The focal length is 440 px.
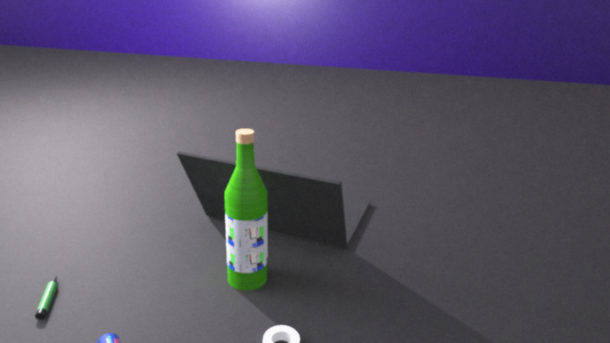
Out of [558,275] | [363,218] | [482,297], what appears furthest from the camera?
[363,218]

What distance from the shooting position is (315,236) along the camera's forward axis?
95.3 centimetres

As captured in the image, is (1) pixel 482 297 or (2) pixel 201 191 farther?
(2) pixel 201 191

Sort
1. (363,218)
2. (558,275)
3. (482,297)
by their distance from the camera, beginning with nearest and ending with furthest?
(482,297) → (558,275) → (363,218)

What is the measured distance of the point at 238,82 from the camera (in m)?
2.504

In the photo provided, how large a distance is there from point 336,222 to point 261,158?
1.973ft

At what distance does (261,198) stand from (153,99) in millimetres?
1516

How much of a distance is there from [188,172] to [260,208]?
0.834 ft

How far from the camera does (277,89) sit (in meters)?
2.359

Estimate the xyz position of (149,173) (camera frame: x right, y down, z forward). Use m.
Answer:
(-0.461, 0.006, 1.288)

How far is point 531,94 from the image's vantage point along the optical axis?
8.128ft

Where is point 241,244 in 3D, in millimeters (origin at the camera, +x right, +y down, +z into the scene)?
(-113, 130, 777)

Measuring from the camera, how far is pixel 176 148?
1483 mm

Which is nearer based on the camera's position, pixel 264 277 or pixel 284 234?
pixel 264 277

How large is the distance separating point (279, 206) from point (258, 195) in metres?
0.164

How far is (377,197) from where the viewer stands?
47.22 inches

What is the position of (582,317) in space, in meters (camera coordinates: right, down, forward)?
(0.499, 0.262, 0.788)

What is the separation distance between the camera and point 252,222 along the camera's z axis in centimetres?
76.3

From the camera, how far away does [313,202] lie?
0.858m

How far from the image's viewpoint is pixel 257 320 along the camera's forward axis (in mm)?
746

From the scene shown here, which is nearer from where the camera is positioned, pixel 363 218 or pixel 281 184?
pixel 281 184

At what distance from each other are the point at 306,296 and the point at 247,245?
0.485 ft

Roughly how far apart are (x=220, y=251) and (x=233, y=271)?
13.2 cm
